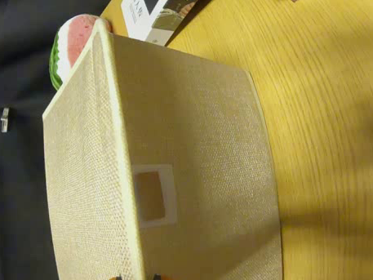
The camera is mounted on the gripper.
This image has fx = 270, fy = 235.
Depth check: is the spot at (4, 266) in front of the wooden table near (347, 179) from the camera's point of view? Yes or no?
No
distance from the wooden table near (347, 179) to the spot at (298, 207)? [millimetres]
63 millimetres or so.
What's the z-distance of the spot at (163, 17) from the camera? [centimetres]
Roughly 34.3 centimetres.
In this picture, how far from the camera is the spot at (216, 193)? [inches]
Somewhere near 7.6 inches.
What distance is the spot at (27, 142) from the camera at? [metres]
Roughly 0.952 metres.
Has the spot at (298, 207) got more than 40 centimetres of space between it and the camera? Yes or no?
No
